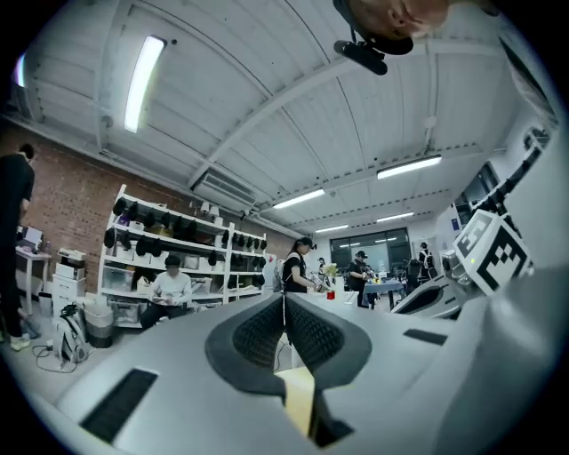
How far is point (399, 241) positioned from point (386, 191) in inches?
104.08

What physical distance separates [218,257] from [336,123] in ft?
10.059

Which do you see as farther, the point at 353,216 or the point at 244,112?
the point at 353,216

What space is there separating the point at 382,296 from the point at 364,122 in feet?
16.185

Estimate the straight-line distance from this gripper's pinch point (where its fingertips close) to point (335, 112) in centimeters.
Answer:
209.3

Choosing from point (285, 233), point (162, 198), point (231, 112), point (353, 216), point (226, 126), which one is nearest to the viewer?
point (231, 112)

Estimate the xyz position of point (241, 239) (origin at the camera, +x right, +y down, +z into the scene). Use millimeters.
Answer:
(-880, 253, 2778)

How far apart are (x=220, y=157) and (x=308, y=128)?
1543 millimetres

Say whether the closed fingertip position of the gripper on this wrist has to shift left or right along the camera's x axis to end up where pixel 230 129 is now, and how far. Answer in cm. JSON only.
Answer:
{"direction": "left", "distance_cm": 75.5}

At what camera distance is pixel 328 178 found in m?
2.661

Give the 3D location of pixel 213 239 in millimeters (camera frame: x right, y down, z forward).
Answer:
(-1554, 268, 2829)

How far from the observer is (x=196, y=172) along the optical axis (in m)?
2.164

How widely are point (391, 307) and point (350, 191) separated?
9.268 feet

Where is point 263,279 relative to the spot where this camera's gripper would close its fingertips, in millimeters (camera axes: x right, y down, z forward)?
(-464, 1186, 2952)

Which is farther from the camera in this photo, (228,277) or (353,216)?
(353,216)

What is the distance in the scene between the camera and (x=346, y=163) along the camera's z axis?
7.367ft

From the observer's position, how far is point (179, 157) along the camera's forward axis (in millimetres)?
1931

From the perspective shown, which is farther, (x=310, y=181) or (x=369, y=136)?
(x=310, y=181)

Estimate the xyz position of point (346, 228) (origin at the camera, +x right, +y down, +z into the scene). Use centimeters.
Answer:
(251.0, 4.7, 501.2)

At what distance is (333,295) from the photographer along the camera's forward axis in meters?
1.233

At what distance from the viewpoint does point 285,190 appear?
3.184 metres

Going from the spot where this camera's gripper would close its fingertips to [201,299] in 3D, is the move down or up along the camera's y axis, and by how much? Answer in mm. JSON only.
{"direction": "down", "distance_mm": 1120}

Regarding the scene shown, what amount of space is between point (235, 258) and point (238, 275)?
471mm

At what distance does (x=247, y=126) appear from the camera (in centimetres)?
140.0

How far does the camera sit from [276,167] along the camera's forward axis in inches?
95.39

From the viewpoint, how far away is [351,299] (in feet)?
3.958

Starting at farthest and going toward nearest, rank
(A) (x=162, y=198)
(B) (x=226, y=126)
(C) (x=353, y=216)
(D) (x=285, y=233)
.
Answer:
(D) (x=285, y=233)
(C) (x=353, y=216)
(A) (x=162, y=198)
(B) (x=226, y=126)
